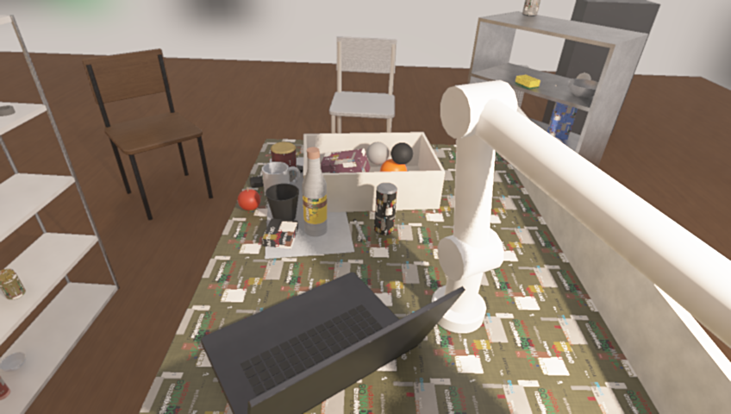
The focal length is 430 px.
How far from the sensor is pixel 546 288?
967mm

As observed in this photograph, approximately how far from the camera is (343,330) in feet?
2.727

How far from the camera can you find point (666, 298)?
0.717 metres

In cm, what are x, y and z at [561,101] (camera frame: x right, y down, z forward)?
(78.1, -42.1, 170.0)

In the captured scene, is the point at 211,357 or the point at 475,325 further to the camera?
the point at 475,325

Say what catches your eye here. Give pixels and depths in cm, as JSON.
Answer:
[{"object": "bottle", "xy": [315, 196], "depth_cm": 102.6}, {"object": "box", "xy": [280, 233], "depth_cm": 105.7}, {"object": "can", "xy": [385, 208], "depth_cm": 105.7}, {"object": "laptop", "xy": [310, 340], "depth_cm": 80.9}]

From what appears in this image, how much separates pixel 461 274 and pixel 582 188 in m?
0.299

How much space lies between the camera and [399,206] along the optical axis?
3.950ft

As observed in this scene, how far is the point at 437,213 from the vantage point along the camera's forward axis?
3.947 ft

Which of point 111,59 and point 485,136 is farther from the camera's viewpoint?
point 111,59

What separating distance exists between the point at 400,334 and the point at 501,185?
2.746 feet

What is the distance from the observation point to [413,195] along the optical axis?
3.898 ft

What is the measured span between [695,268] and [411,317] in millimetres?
333

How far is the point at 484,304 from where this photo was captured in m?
0.871

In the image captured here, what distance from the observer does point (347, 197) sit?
1168 millimetres

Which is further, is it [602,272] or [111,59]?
[111,59]

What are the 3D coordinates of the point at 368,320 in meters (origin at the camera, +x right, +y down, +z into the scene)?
(0.006, 0.227, 0.854)

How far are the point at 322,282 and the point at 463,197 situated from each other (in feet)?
1.285
